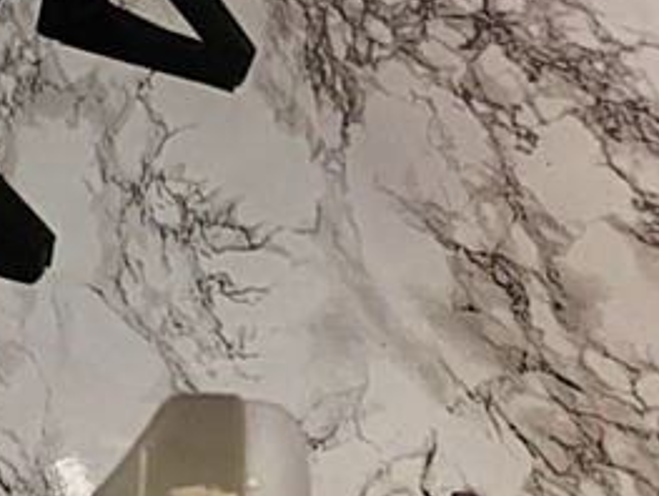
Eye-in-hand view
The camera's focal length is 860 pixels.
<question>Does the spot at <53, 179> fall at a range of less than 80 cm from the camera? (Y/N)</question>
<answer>Y</answer>
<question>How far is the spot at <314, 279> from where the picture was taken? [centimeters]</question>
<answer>38.4 cm</answer>
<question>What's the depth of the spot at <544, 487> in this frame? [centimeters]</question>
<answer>31.2 cm</answer>
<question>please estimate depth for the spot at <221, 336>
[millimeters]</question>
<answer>382 mm</answer>
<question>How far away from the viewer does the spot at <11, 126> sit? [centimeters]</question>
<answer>49.4 cm</answer>
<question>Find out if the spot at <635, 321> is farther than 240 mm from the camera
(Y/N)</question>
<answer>Y</answer>
